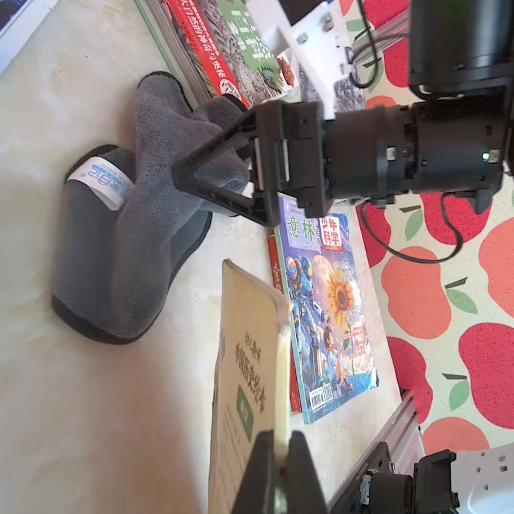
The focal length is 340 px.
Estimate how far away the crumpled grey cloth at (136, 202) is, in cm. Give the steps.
Physical size ~ 11.8 cm
Endpoints: (78, 166), (201, 243)
Size in the image = sqrt((201 - 78)**2 + (243 - 166)**2) = 145 px
Distance from the camera = focal length * physical size / size in the image = 340 * 11.8 / 145 = 27.7 cm
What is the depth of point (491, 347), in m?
0.665
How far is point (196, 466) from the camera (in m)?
0.283
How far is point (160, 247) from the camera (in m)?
0.272
